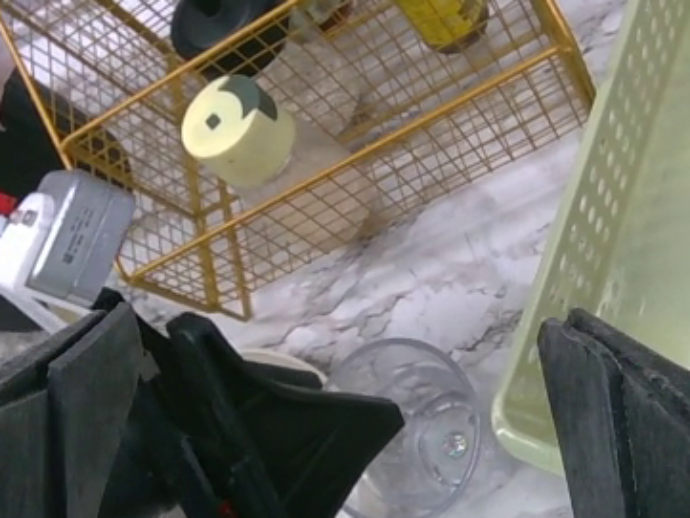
**Question:** How far forward, along the gripper's axis, is the round black cap at pixel [222, 0] from the tips of the jaws in centimetres? A rough figure will do.
**Answer:** 26

**Question:** how far sideways is the round black cap at pixel [222, 0] from the tool tip
In centimetres, please. A rough figure will do. Count right as positive.
**Answer:** -7

